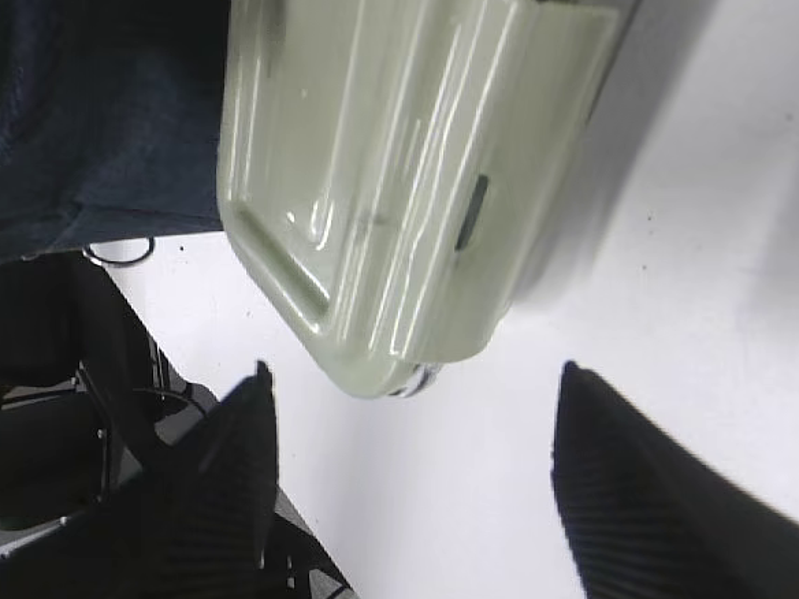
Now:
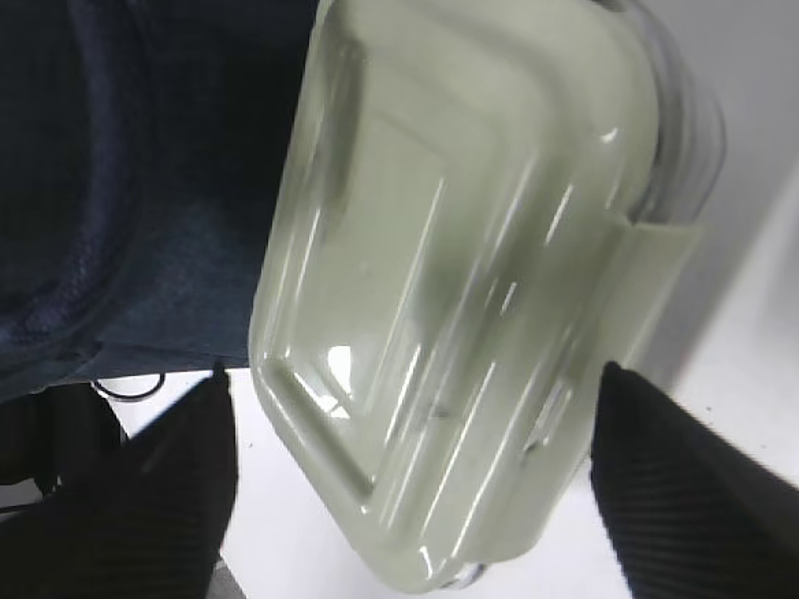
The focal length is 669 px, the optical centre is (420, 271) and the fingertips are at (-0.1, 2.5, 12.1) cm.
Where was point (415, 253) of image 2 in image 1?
[348, 68]
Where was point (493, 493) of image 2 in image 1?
[433, 293]
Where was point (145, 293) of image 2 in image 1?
[115, 149]
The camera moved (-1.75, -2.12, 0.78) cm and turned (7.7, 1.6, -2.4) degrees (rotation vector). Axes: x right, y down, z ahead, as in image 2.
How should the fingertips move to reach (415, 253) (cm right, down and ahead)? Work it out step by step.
In image 1: (348, 68)
Lens distortion: small
Corrected for the turn = (348, 68) rotated by (-7.7, -1.6, 2.4) degrees = (338, 159)
Parallax in y = 159 - 253 = -94 px
Pixels from centre = 159 - 271 = -112 px
Depth = (focal length * move down - pixels from centre * move ahead) / parallax = (669 * (-2.12) - (-112) * 0.78) / (-94) = (-1418.28 - (-87.36)) / (-94) = -1330.92 / (-94) = 14.2 cm
Right of the camera = (x - centre x) * depth / focal length = (415 - 420) * 14.2 / 669 = -0.1 cm
Down from the camera = (y - centre y) * depth / focal length = (253 - 271) * 14.2 / 669 = -0.4 cm
From the fingertips = (right, down, depth) - fingertips = (-0.1, -0.4, 14.2) - (-0.1, 2.5, 12.1) = (0.0, -2.9, 2.1) cm
Is that point where the fingertips would close? no
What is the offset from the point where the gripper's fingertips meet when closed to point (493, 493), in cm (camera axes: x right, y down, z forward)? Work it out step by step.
In image 1: (433, 293)
Lens distortion: small
Corrected for the turn = (433, 293) rotated by (-7.7, -1.6, 2.4) degrees = (411, 384)
Parallax in y = 384 - 493 = -109 px
Pixels from centre = 384 - 271 = 113 px
Depth = (focal length * move down - pixels from centre * move ahead) / parallax = (669 * (-2.12) - 113 * 0.78) / (-109) = (-1418.28 - 88.14) / (-109) = -1506.42 / (-109) = 13.8 cm
Right of the camera = (x - centre x) * depth / focal length = (493 - 420) * 13.8 / 669 = 1.5 cm
Down from the camera = (y - centre y) * depth / focal length = (493 - 271) * 13.8 / 669 = 4.6 cm
From the fingertips = (right, down, depth) - fingertips = (1.5, 4.6, 13.8) - (-0.1, 2.5, 12.1) = (1.6, 2.1, 1.7) cm
Is that point where the fingertips would close? no
